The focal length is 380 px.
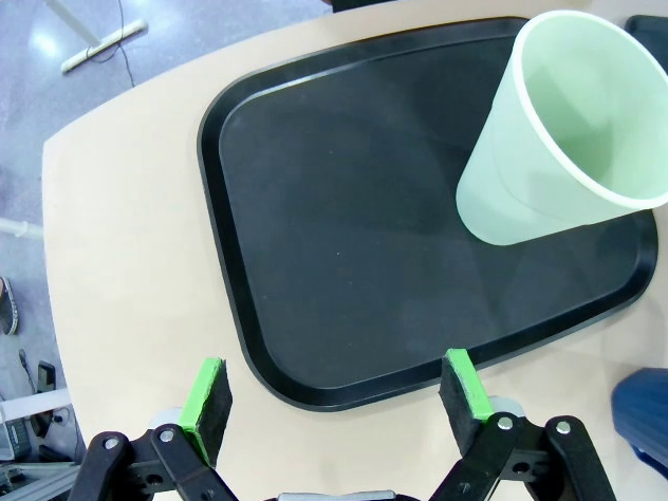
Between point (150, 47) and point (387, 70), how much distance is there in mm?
1558

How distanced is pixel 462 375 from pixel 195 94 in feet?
1.019

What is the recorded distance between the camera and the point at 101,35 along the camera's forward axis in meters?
1.426

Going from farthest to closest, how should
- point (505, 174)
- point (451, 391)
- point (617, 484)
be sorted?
point (617, 484), point (505, 174), point (451, 391)

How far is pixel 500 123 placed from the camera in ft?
0.439

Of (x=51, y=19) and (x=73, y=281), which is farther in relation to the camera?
(x=51, y=19)

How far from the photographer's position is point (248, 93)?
0.295 m

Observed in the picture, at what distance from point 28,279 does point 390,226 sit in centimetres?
173.2

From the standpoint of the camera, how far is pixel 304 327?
26.7 centimetres

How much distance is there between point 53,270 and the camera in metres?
0.300

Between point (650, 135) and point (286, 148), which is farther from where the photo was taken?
point (286, 148)

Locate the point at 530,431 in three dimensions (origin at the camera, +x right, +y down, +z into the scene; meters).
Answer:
(0.057, 0.052, 0.092)

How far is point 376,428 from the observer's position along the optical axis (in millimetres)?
256

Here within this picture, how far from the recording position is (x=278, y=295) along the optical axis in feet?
0.892

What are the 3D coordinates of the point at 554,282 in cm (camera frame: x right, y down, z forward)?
(16.5, 2.4, 25.4)

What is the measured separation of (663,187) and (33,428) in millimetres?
1987

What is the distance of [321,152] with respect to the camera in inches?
11.18

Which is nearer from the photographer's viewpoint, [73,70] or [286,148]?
[286,148]

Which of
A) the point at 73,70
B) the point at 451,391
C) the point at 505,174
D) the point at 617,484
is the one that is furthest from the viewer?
the point at 73,70

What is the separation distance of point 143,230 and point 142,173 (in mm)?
52

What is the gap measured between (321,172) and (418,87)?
0.106 metres

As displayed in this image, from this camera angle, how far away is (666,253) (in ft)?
0.815

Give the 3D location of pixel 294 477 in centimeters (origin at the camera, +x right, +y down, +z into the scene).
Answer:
(-3.0, 17.3, 25.6)
